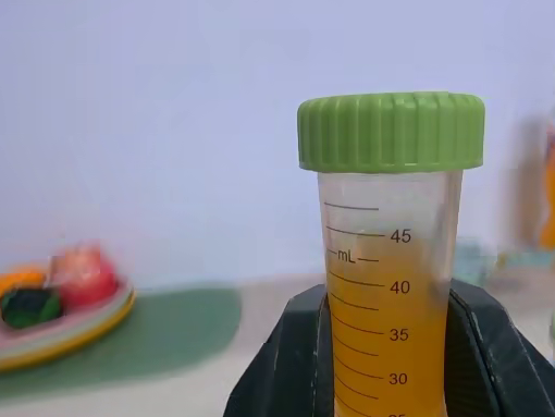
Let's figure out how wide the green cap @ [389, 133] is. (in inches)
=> 0.5 inches.
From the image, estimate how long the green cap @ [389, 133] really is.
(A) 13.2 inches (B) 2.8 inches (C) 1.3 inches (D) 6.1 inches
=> C
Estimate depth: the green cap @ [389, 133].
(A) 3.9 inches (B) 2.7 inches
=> B
